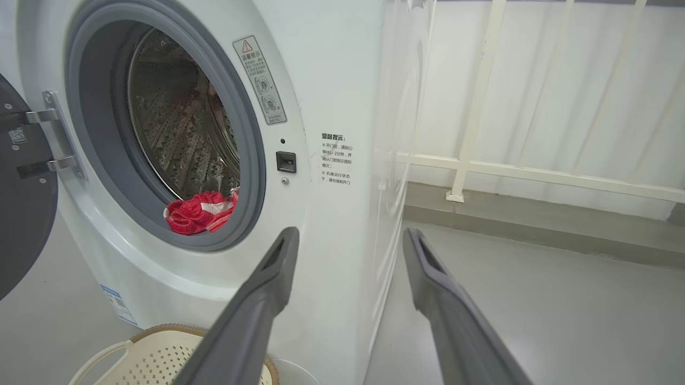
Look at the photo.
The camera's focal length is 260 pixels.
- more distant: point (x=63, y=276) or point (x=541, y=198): point (x=541, y=198)
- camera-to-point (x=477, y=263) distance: 833 millimeters
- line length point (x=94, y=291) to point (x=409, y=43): 976 millimeters
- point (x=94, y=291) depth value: 704 millimeters
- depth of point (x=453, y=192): 1070 millimeters
